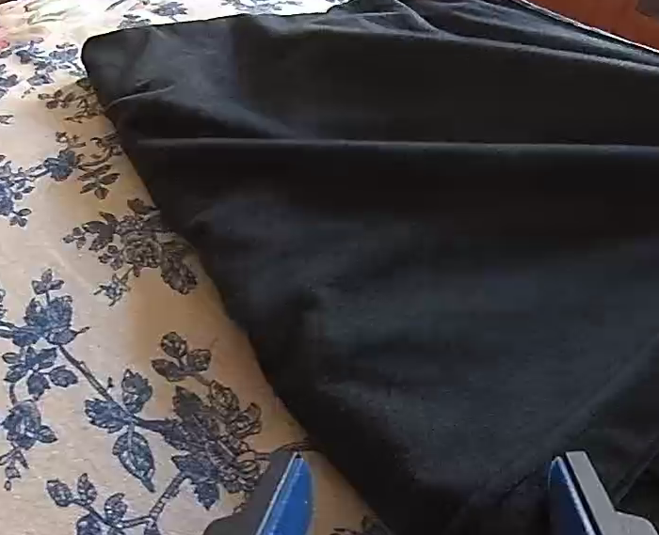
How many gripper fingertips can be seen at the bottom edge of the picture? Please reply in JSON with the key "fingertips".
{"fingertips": 2}
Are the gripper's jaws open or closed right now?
They're open.
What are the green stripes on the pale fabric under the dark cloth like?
No stripes; it has a blue floral pattern.
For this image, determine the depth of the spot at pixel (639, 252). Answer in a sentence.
The distance between the lens and the spot at pixel (639, 252) is 17.0 cm.
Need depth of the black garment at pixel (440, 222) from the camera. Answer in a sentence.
The picture puts the black garment at pixel (440, 222) at a depth of 18.3 cm.
